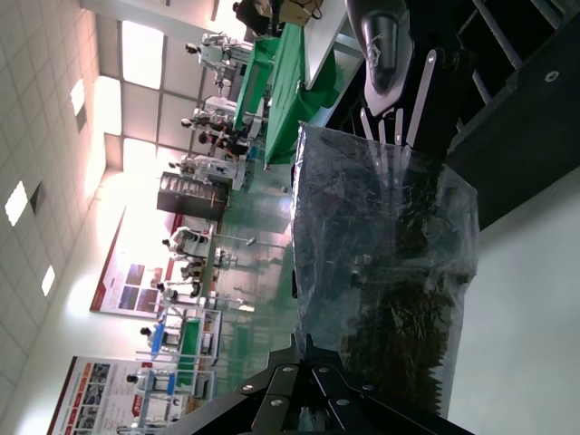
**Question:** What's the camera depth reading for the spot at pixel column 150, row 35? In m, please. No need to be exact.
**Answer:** The camera is 6.8 m from the spot at pixel column 150, row 35.

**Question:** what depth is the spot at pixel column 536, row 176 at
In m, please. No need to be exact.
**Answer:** The depth is 0.4 m.

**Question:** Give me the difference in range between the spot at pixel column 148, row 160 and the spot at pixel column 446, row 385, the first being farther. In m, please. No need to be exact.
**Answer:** Around 8.5 m, I think.

